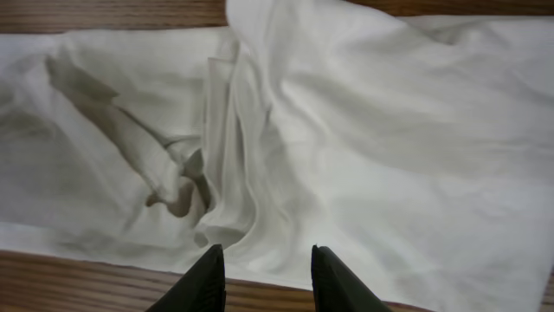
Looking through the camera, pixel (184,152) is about 173 millimetres away.
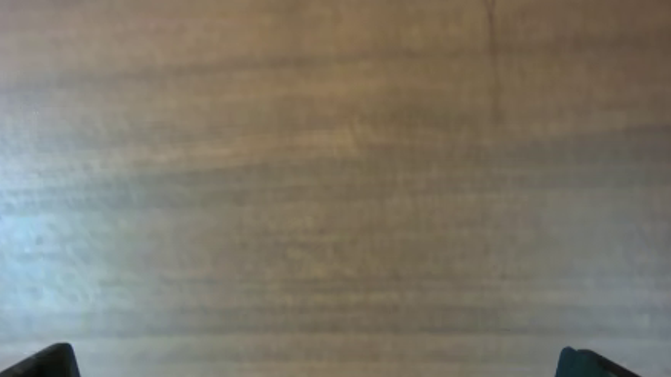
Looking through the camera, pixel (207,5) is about 269 millimetres away.
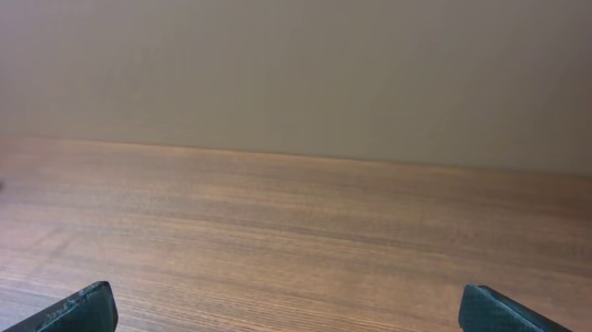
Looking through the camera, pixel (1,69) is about 710 millimetres away.
